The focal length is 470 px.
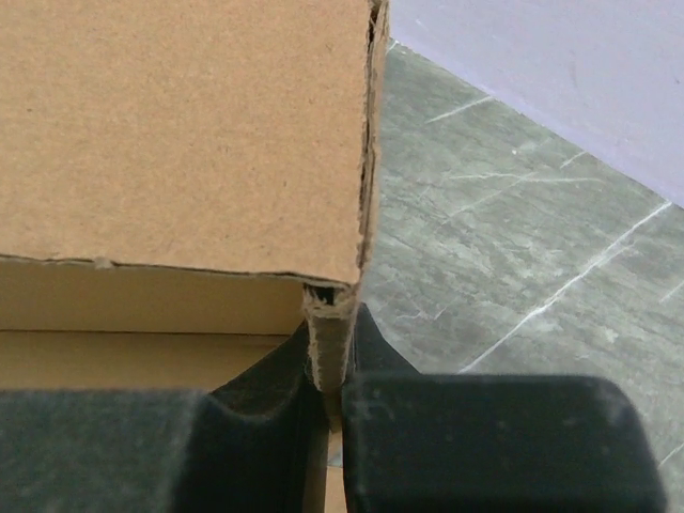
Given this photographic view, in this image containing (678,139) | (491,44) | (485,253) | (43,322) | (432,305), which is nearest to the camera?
(43,322)

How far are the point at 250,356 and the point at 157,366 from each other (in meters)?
0.043

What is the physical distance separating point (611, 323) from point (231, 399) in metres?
0.259

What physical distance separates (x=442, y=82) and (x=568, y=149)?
107 millimetres

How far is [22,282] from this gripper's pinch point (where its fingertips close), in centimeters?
11.6

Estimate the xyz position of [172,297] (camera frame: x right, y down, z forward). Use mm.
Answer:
(-68, 17, 189)

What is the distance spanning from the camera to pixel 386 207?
288mm

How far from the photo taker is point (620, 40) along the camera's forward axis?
284 mm

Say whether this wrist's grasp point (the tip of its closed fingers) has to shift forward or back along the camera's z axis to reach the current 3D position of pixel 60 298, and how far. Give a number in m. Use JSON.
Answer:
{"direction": "forward", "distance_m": 0.035}

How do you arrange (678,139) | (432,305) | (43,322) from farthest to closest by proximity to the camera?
(678,139), (432,305), (43,322)

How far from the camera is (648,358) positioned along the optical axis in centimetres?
25.2

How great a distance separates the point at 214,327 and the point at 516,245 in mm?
184

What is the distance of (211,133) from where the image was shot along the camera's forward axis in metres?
0.061

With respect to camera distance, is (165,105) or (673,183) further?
(673,183)

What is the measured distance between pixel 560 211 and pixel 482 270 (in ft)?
0.263

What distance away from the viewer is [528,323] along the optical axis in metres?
0.256

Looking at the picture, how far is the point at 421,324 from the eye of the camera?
24.9 centimetres

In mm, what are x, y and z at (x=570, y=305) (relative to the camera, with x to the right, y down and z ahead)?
(134, 28, 265)

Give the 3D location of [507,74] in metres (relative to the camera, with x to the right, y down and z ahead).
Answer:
(0.127, -0.140, 0.348)

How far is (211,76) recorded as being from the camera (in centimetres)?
6.4

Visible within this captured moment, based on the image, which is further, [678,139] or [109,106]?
[678,139]

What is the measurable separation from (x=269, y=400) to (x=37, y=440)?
0.041 m

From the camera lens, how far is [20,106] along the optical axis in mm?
62

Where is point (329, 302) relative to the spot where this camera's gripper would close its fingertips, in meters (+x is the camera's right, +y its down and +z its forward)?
(-0.002, -0.012, -0.090)

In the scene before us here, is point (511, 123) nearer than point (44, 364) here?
No

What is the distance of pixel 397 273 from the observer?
0.264m

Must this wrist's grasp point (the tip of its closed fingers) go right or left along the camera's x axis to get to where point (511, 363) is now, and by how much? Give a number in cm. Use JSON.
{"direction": "right", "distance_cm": 9.0}
